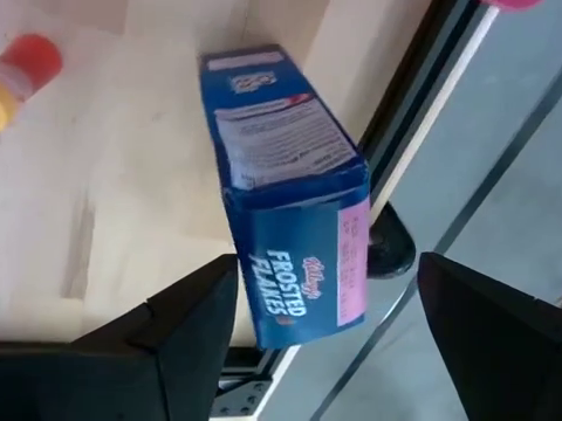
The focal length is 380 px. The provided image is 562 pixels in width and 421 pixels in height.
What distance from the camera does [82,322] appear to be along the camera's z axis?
0.28 m

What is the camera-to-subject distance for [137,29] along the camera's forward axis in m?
0.18

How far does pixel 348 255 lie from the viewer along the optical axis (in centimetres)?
11.1

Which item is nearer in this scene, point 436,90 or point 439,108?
point 436,90

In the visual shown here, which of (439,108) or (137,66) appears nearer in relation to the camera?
(137,66)

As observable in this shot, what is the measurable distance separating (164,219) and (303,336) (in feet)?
0.47

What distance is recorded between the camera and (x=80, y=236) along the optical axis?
0.24 meters

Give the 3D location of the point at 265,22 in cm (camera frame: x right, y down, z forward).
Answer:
(-0.7, -9.2, 18.6)

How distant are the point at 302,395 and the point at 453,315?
2.30 meters

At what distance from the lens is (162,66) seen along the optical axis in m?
0.19

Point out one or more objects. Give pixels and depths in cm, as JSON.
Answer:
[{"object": "blue carton", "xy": [293, 222], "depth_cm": 10.0}]

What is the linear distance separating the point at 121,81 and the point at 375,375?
232.8 cm

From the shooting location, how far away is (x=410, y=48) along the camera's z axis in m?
0.20

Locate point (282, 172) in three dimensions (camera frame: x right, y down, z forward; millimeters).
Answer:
(1, -10, 104)

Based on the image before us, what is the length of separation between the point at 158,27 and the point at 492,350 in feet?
0.60

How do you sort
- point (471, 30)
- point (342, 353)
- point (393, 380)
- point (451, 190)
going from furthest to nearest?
point (393, 380)
point (342, 353)
point (451, 190)
point (471, 30)

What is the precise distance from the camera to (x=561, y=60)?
1142 millimetres

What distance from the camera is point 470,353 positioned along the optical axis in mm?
80
